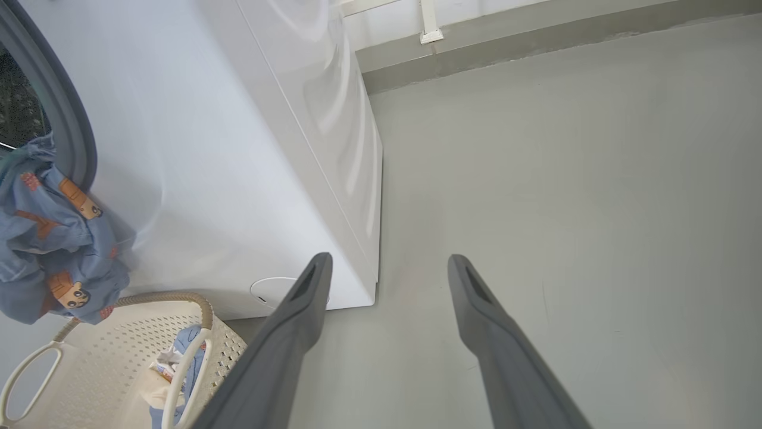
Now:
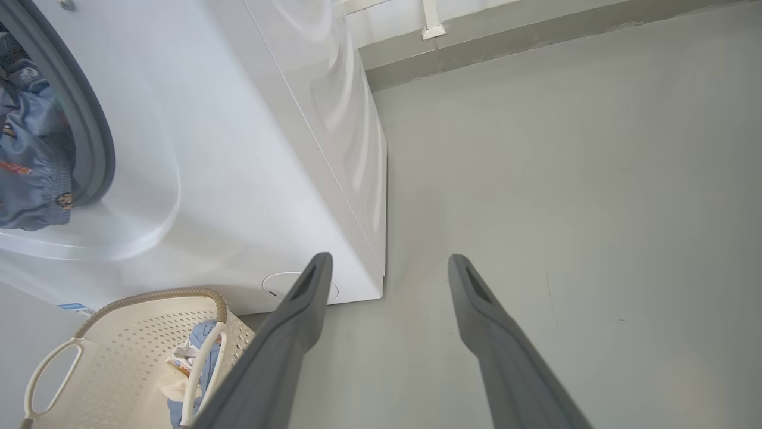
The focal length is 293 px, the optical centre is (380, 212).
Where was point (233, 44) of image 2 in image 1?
[222, 37]
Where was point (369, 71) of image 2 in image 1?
[366, 74]
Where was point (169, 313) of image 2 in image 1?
[154, 316]
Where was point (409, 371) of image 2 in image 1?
[401, 381]
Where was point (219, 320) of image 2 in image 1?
[204, 326]
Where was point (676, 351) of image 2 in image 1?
[673, 364]
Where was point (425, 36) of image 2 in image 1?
[423, 40]
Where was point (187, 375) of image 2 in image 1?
[169, 382]
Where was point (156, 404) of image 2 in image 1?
[138, 412]
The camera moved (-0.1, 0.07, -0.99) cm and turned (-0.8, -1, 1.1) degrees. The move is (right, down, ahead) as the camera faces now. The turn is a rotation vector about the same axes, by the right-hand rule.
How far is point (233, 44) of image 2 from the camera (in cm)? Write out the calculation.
Same point in image 1: (222, 37)
Lens distortion: small
Without the rotation = (222, 37) rotated by (0.8, 1, -1.1) degrees = (224, 36)
Shift in x = 224 - 233 = -9 px, too small to triangulate
Depth ≈ 18.3 cm
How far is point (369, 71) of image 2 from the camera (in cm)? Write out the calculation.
Same point in image 1: (366, 74)
Lens distortion: small
Without the rotation = (366, 74) rotated by (0.8, 1, -1.1) degrees = (368, 69)
Shift in y = 69 - 71 = -2 px, too small to triangulate
Depth ≈ 81.6 cm
